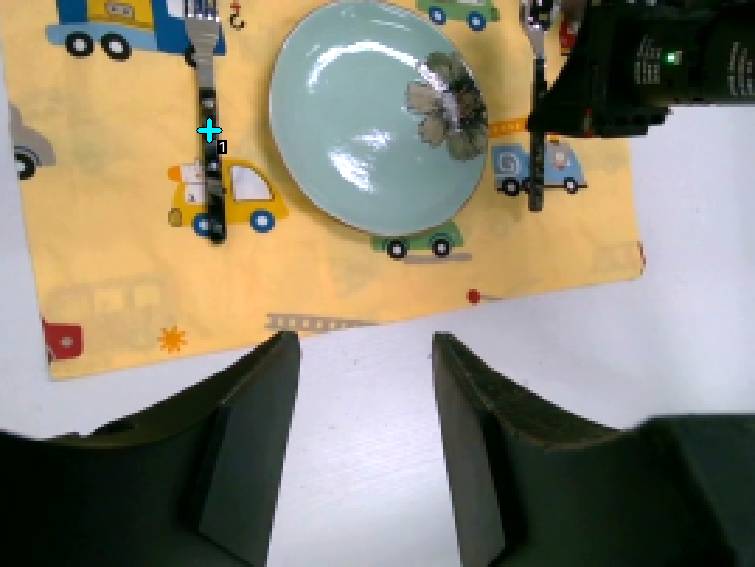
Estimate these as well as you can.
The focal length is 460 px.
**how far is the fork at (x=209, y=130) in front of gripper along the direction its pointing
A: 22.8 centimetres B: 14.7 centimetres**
A

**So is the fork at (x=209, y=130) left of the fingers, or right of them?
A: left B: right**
A

